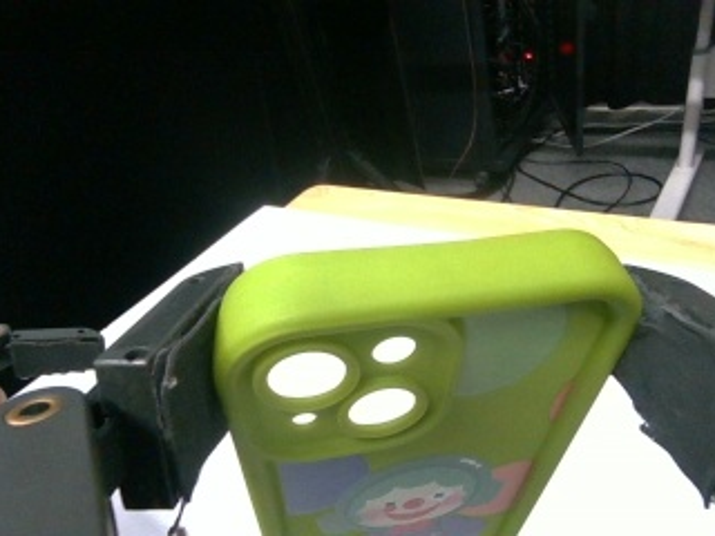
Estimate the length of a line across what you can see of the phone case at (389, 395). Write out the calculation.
Physical span: about 6.8 cm
Endpoints: (225, 410), (609, 375)
Apparent span = sqrt((609 - 225)^2 + (410 - 375)^2) = 386 px
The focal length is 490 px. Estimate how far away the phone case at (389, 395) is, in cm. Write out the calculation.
Depth = focal length * physical span / apparent span = 490 * 6.8 / 386 = 8.6 cm
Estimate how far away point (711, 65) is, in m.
1.347
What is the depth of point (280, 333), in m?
0.069
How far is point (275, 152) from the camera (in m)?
1.497
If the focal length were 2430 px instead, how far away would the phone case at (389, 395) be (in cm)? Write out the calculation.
Depth = focal length * physical span / apparent span = 2430 * 6.8 / 386 = 42.8 cm
